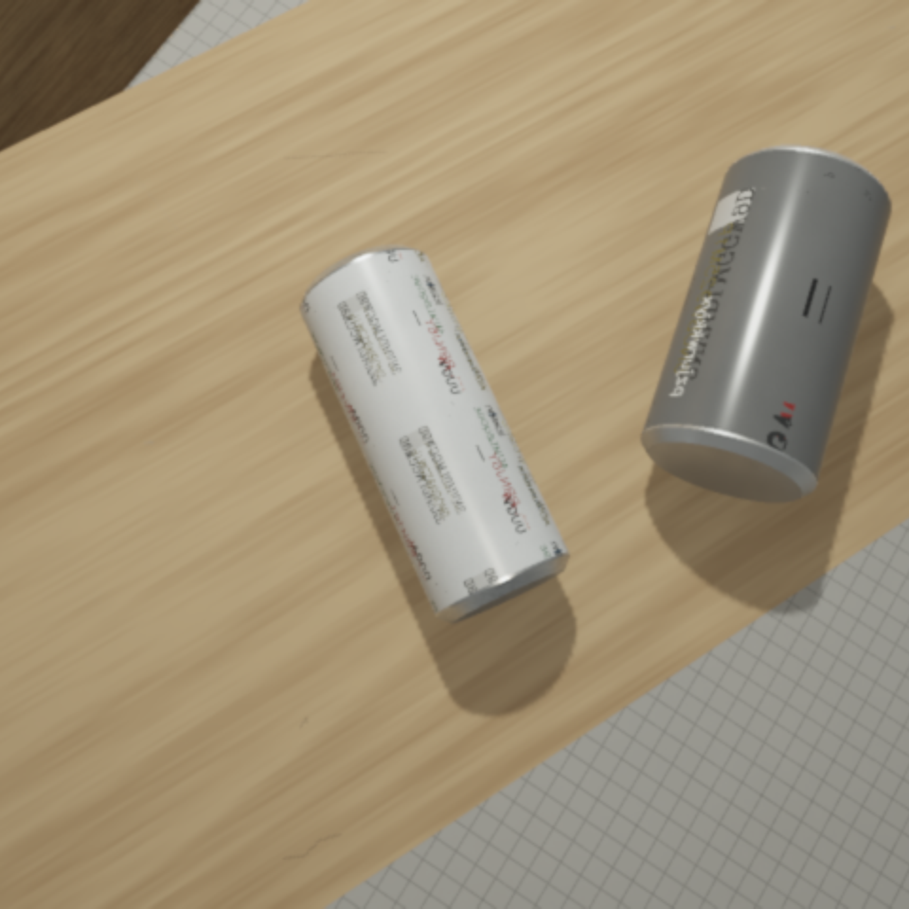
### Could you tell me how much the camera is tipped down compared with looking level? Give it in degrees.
About 77 degrees.

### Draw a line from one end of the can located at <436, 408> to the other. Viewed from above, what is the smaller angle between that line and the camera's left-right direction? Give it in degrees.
About 66 degrees.

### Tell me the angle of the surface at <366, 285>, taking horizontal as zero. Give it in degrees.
About 3 degrees.

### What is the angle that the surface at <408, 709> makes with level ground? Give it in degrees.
About 0 degrees.

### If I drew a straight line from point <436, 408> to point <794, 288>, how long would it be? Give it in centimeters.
About 13.2 centimeters.

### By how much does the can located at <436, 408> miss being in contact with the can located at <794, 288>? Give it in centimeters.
About 4.3 centimeters.

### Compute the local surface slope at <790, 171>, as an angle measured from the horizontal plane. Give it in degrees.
About 25 degrees.

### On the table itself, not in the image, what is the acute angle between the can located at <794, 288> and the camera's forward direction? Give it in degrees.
About 18 degrees.

